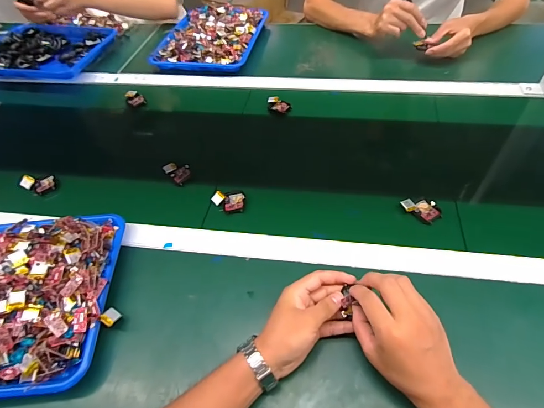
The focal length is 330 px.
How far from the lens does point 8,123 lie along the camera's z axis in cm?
148.8

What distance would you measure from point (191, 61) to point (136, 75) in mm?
133

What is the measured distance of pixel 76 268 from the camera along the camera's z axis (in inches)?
18.05

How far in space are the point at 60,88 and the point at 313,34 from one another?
0.654 metres

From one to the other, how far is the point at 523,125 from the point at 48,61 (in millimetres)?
1154

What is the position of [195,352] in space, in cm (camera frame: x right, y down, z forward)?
(-9.4, 18.8, 42.7)

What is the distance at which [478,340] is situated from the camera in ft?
1.270

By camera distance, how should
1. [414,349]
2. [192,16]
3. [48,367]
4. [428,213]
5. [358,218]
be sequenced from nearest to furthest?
[414,349], [48,367], [428,213], [358,218], [192,16]

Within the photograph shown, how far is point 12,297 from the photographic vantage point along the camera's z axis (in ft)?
1.429

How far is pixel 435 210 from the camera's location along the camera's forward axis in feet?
1.661

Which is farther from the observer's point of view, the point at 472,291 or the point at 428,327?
the point at 472,291

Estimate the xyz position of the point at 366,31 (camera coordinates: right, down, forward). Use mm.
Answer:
(234, -424, 804)

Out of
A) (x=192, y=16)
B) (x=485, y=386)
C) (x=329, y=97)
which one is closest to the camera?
(x=485, y=386)

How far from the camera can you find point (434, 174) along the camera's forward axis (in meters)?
1.039

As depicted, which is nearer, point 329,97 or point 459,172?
point 329,97

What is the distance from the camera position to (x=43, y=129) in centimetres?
166.6

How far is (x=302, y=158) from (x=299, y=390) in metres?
0.555

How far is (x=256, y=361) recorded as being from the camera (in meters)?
0.353

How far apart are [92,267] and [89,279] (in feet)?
0.064

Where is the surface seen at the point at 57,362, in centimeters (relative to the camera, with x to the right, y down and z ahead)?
(-26.0, 19.4, 42.5)

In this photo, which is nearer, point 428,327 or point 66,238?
point 428,327

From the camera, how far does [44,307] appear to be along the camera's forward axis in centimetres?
44.5

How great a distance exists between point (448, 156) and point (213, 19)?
790mm
